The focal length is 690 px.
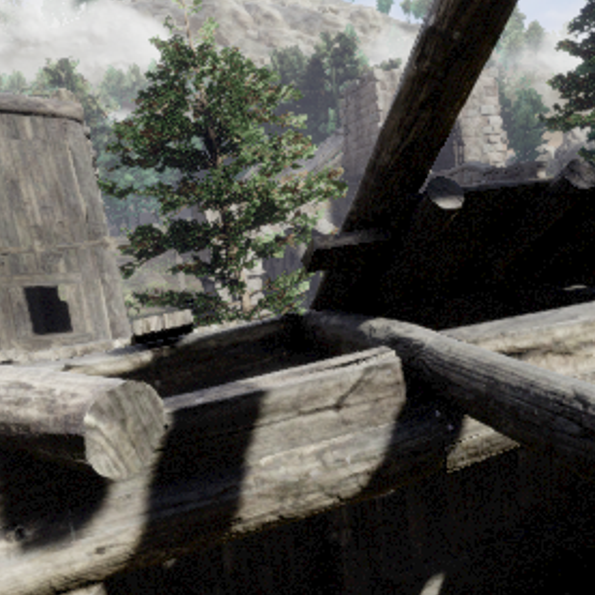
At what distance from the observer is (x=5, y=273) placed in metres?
13.9

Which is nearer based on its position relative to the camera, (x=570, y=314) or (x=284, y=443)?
(x=284, y=443)

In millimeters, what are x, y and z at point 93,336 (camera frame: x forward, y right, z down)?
(14352, -3880, 745)

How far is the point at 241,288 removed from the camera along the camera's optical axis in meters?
16.0

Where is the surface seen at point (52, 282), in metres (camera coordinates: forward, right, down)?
(14.01, -4.53, -0.30)

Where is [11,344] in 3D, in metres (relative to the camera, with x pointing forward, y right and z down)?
(13.96, -5.22, 0.87)

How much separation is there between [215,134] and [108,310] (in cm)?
542

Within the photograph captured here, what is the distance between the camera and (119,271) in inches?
588

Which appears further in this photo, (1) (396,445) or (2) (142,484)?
(1) (396,445)

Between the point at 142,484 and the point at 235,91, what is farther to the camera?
the point at 235,91

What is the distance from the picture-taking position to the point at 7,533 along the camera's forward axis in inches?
145

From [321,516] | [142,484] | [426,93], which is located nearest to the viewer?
[142,484]

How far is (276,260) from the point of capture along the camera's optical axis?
43.3 meters

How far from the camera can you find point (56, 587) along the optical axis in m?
3.81

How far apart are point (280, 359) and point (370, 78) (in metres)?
24.4

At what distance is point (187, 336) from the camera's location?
662cm

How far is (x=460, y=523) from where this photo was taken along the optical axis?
7427 millimetres

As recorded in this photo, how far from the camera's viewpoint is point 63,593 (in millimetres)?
3924

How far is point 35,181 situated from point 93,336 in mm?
3135

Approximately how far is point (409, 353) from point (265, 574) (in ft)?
11.3

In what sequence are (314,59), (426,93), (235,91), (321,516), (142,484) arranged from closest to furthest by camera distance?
(142,484) → (426,93) → (321,516) → (235,91) → (314,59)

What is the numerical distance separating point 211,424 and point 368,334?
70.1 inches

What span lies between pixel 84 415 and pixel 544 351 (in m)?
2.94
